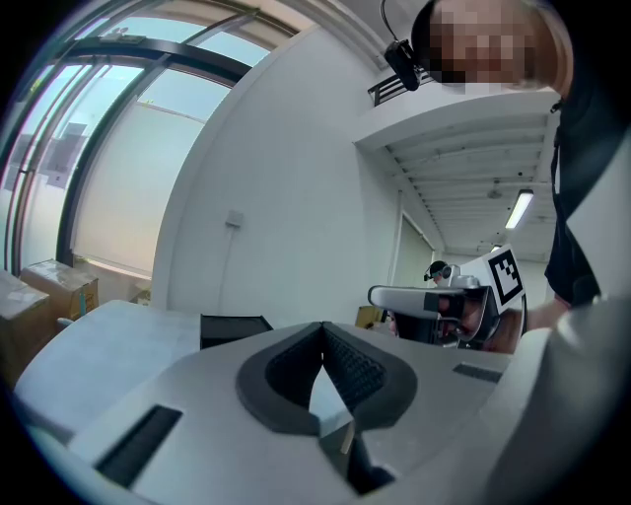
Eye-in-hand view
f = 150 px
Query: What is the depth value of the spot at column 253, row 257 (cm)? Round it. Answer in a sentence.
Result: The z-distance from the camera to the spot at column 253, row 257 is 86 cm.
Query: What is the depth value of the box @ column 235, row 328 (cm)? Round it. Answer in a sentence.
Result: The z-distance from the camera to the box @ column 235, row 328 is 44 cm.
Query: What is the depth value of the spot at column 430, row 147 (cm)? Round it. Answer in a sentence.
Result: The z-distance from the camera to the spot at column 430, row 147 is 131 cm.
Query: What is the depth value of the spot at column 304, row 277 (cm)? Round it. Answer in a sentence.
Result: The z-distance from the camera to the spot at column 304, row 277 is 109 cm.
